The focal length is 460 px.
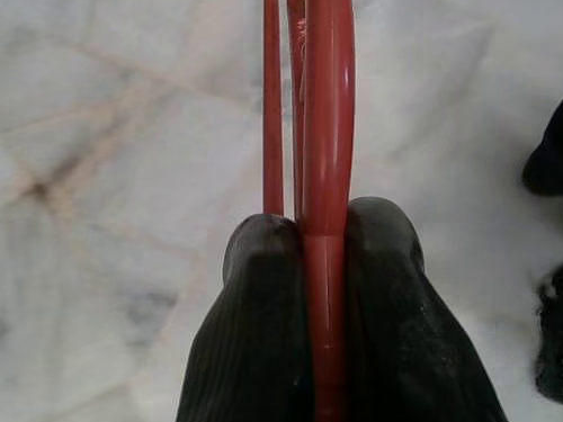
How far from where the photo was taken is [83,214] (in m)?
0.653

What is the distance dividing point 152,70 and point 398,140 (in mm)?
367

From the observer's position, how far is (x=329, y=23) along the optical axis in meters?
0.081

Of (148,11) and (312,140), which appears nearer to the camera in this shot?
(312,140)

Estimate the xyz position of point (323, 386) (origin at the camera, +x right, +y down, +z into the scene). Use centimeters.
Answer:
(0.6, 2.7, 6.9)

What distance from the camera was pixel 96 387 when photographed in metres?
0.656

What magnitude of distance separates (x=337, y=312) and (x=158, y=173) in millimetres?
610

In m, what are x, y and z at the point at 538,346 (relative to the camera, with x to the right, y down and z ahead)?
(0.367, 0.193, 0.642)

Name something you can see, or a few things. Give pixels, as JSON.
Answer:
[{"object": "red plastic hanger", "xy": [322, 104]}]

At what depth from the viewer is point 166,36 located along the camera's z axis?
0.650 meters

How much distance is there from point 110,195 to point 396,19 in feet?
1.586

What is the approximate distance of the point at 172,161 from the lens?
65.0 cm

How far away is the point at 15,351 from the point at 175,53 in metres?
0.493

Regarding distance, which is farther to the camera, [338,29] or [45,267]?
[45,267]

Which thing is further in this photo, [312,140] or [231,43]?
[231,43]

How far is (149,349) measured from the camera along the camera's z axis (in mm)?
653

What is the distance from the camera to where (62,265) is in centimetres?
65.5

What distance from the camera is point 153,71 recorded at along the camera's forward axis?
0.650 meters
